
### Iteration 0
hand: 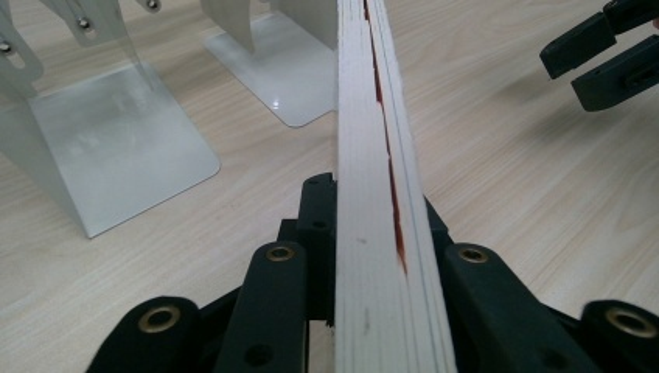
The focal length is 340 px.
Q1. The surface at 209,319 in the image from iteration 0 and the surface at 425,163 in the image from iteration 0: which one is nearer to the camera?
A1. The surface at 209,319 in the image from iteration 0

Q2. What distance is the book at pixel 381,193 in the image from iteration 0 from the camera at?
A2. 3.2 inches


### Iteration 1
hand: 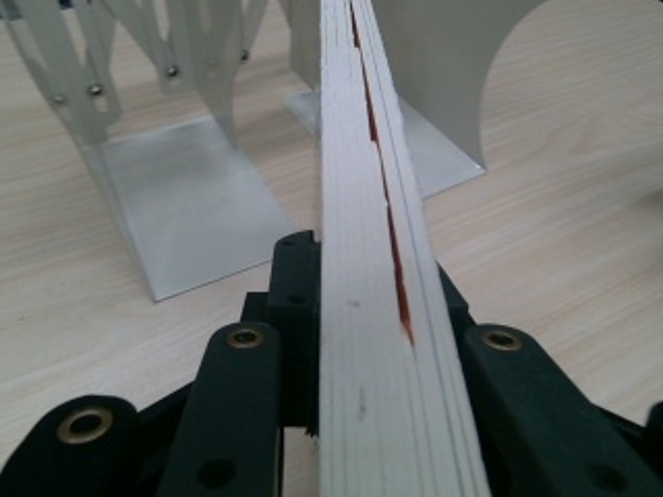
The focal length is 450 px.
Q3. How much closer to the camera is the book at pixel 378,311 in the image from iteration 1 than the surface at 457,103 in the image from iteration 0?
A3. 7.4 inches

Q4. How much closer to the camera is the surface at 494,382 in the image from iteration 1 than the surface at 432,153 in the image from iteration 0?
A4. 6.5 inches


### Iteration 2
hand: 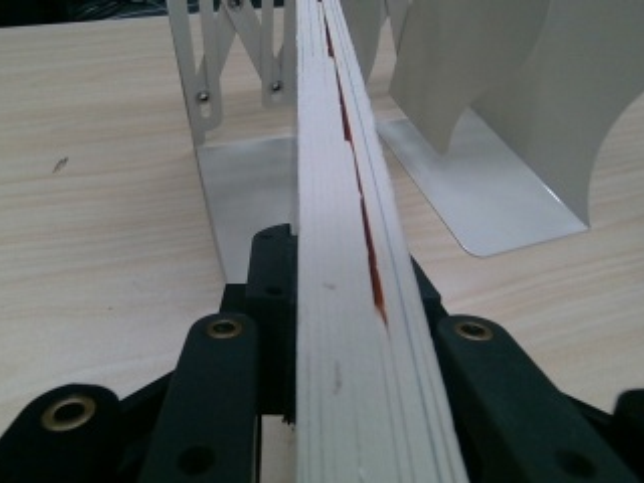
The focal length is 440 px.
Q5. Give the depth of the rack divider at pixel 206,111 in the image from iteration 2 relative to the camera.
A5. 11.2 inches


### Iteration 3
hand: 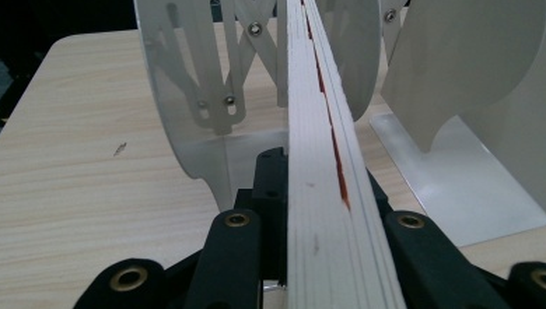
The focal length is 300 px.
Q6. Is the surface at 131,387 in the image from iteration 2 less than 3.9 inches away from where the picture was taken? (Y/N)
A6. N

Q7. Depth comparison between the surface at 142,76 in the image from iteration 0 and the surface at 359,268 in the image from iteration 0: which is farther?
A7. The surface at 142,76 in the image from iteration 0


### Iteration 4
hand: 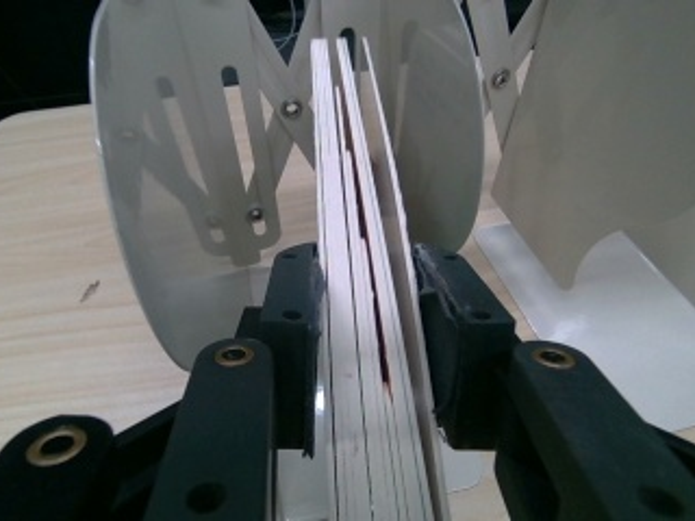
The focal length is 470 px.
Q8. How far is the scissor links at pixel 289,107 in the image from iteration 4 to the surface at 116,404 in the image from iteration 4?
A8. 6.2 inches

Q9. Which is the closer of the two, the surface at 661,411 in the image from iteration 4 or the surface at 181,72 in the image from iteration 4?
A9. The surface at 181,72 in the image from iteration 4

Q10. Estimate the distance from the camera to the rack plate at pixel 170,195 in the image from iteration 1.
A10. 10.4 inches

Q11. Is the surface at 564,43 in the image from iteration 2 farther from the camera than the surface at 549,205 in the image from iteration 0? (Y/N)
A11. Y

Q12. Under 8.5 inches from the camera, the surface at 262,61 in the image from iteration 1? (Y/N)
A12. N

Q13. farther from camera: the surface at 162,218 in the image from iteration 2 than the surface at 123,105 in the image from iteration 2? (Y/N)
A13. N

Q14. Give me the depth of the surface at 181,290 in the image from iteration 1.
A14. 8.8 inches

